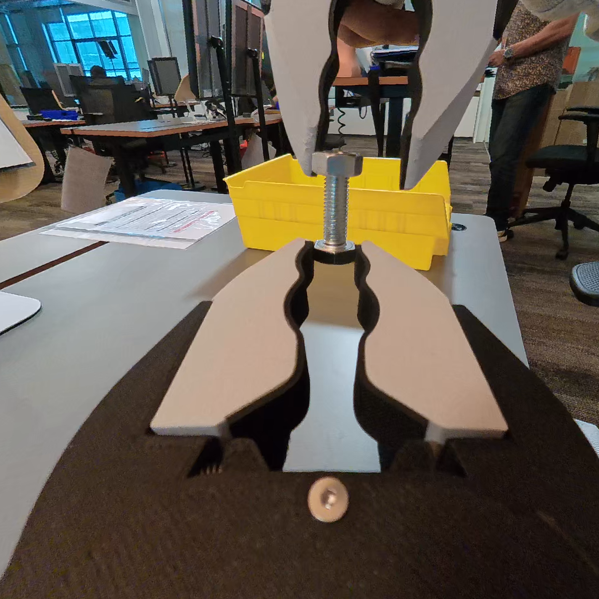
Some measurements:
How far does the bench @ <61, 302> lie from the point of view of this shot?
I'd estimate 41.6 cm.
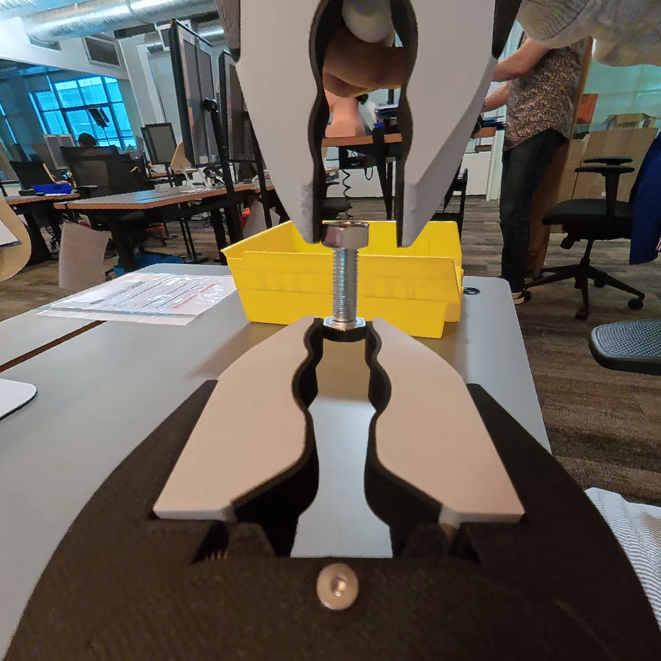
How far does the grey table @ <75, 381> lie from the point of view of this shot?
I'd estimate 39.6 cm.
